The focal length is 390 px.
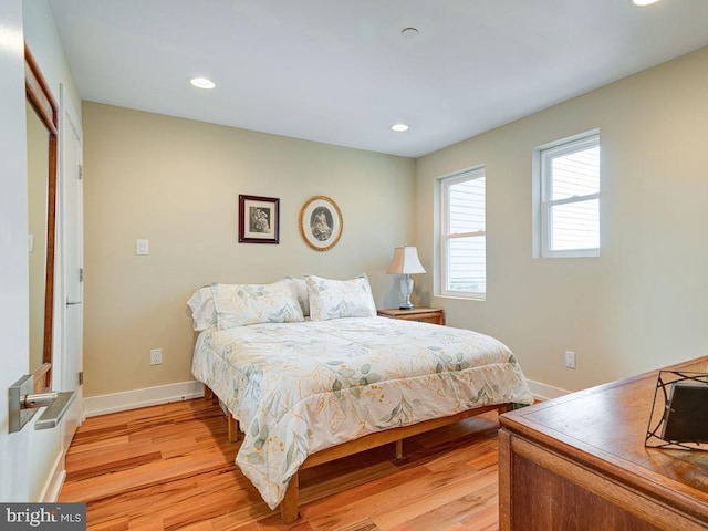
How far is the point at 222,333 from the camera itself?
281 centimetres

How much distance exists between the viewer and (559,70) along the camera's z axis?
100 inches

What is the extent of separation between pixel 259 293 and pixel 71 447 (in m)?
1.57

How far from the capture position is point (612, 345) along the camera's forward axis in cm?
274

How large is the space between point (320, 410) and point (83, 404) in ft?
7.25

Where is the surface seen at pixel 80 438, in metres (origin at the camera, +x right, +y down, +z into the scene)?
(-1.78, 1.12, 2.53)

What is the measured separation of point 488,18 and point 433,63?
483mm

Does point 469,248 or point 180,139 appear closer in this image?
point 180,139

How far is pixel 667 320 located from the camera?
2.46 meters

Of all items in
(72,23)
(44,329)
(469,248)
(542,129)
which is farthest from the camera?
(469,248)

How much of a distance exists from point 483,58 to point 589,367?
7.52 ft

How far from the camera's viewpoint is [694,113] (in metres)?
2.34

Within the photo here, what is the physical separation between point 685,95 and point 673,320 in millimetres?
1380

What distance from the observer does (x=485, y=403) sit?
2.36 meters

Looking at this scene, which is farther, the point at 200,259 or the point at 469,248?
the point at 469,248

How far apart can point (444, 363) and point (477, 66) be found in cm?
188

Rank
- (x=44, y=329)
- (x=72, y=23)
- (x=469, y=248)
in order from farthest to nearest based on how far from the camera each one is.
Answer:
(x=469, y=248) > (x=72, y=23) > (x=44, y=329)

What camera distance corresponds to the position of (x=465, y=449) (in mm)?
2352

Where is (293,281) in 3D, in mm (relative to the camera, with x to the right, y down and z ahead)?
(-570, 152, 3682)

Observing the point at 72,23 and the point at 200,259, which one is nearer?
the point at 72,23

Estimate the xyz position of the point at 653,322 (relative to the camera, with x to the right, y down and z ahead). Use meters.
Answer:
(1.94, 0.37, 2.53)

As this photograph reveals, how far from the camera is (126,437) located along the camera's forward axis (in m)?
2.55

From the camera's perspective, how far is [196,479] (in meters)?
2.04
